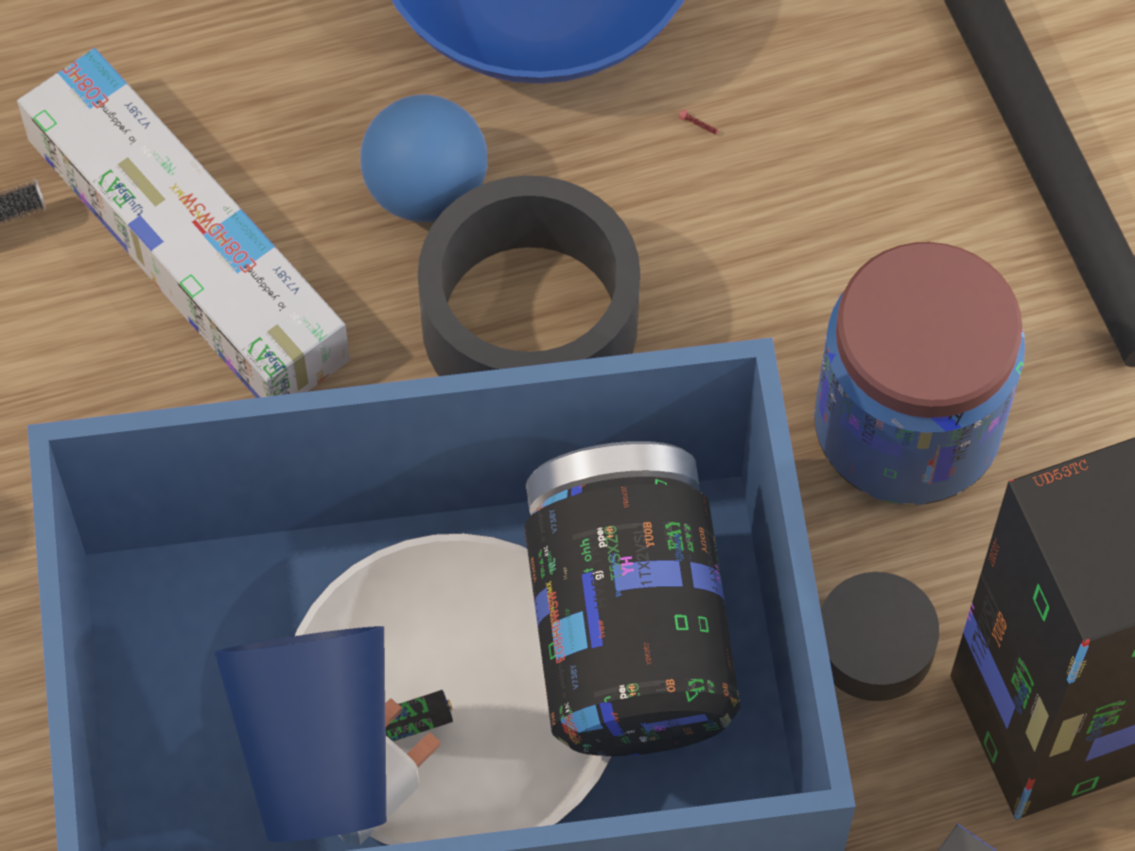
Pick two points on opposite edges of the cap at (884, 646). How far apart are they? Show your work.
Actual size ≈ 5.4 cm
Edge pixels: (871, 572), (894, 698)
Size in the image = √((894 - 871)² + (698 - 572)²) = 128 px
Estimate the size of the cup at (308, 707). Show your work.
Actual size ≈ 7.8 cm
Edge pixels: (299, 636), (327, 836)
Size in the image = √((327 - 299)² + (836 - 636)²) = 202 px
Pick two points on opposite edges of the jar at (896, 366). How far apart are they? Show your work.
Actual size ≈ 8.0 cm
Edge pixels: (825, 346), (1012, 399)
Size in the image = √((1012 - 825)² + (399 - 346)²) = 194 px
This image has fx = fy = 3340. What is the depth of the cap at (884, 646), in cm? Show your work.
Depth = focal length · actual size / size in the image = 3340 · 5.4 / 128 = 140.9 cm
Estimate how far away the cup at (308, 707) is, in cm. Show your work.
Depth = focal length · actual size / size in the image = 3340 · 7.8 / 202 = 129.0 cm
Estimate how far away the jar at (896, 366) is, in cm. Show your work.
Depth = focal length · actual size / size in the image = 3340 · 8.0 / 194 = 137.7 cm
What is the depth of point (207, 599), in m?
1.425
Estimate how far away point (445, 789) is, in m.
1.385
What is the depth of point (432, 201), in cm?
146.8
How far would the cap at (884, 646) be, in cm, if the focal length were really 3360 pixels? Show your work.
Depth = focal length · actual size / size in the image = 3360 · 5.4 / 128 = 141.8 cm
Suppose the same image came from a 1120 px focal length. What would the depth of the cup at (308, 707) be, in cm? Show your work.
Depth = focal length · actual size / size in the image = 1120 · 7.8 / 202 = 43.2 cm
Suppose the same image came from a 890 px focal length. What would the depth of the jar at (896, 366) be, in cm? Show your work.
Depth = focal length · actual size / size in the image = 890 · 8.0 / 194 = 36.7 cm
